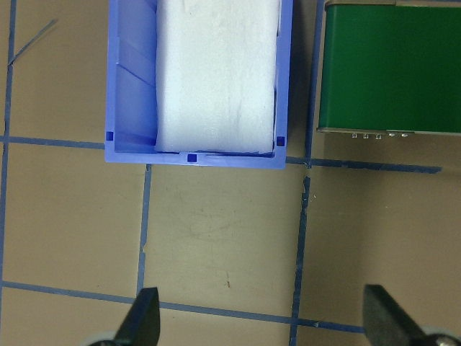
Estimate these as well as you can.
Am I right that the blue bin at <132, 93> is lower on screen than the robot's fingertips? No.
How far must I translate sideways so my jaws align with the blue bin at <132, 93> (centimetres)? 13.7 centimetres left.
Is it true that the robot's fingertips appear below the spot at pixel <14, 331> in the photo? No.
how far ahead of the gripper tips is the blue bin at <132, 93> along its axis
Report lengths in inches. Something like 10.4 inches.
